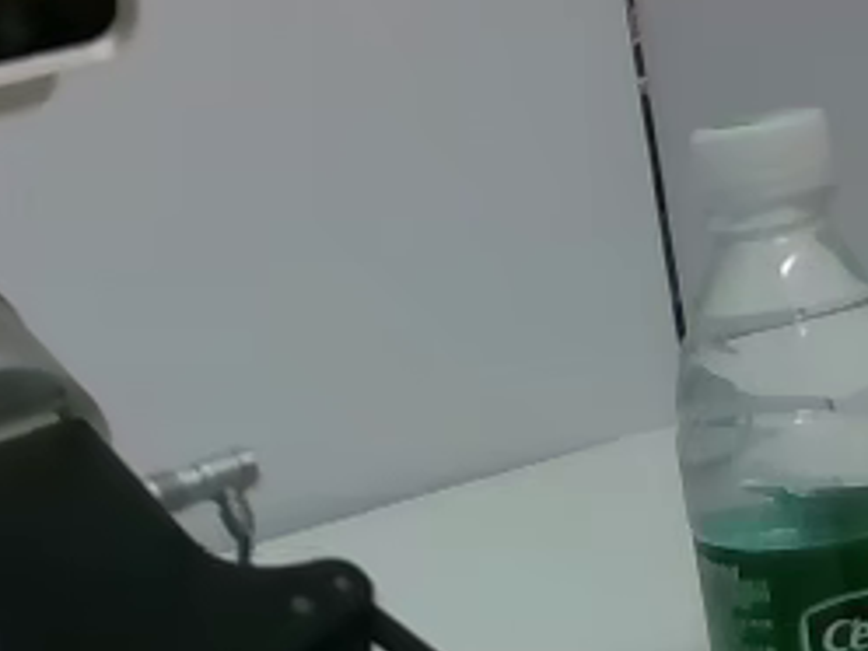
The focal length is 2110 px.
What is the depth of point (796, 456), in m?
0.493
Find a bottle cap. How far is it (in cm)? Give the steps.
Position in the image: (764, 166)
Edges: (703, 179), (832, 149)
Span in the image = sqrt((832 - 703)^2 + (179 - 149)^2) = 132 px
Physical span: about 3.0 cm
Depth = focal length * physical span / span in the image = 2110 * 3.0 / 132 = 48.0 cm
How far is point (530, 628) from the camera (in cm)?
76.5
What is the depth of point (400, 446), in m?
0.990
